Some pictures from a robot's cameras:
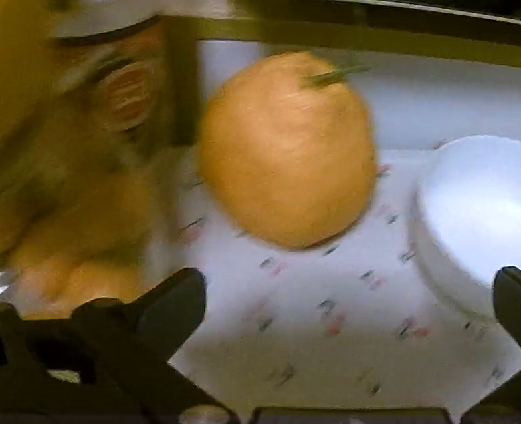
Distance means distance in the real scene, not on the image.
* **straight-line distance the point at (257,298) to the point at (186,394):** 0.171 m.
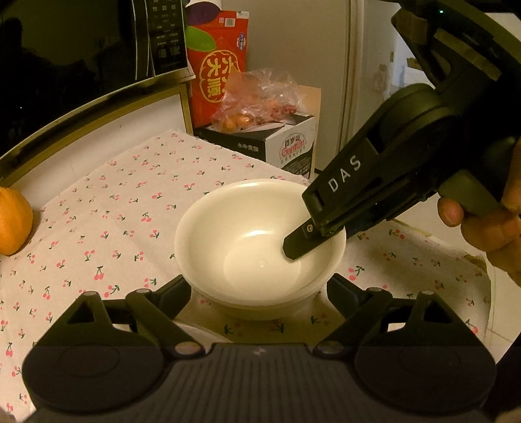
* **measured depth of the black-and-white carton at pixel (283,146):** 0.605 m.
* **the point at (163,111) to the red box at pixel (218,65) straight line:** 0.263 m.
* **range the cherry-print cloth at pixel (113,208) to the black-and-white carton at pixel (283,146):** 0.456 m.
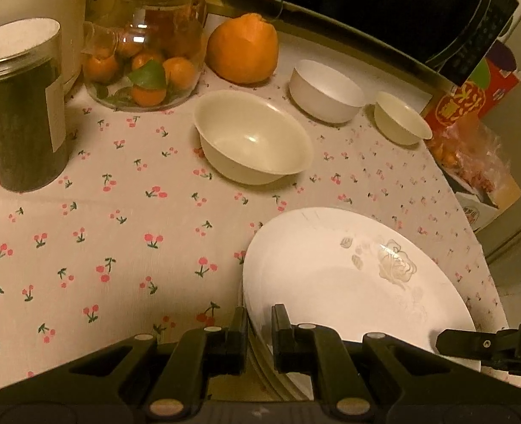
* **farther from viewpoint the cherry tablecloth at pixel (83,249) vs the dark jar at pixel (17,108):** The cherry tablecloth.
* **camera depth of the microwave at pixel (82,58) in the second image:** 0.209 m.
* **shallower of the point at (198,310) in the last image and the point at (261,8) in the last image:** The point at (198,310) in the last image.
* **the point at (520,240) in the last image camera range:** 0.643 m.
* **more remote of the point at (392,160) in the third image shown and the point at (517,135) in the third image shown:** The point at (517,135) in the third image shown.
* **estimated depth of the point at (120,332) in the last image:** 0.165 m.
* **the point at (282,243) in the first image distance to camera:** 0.247 m.
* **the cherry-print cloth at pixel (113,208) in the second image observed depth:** 0.262 m.
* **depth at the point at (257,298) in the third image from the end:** 0.240 m.
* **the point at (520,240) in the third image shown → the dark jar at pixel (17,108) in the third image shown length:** 1.000 m.
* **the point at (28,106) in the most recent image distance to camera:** 0.152 m.
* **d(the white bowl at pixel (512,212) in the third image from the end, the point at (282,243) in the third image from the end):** 0.135 m.
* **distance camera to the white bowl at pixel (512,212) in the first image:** 0.258 m.
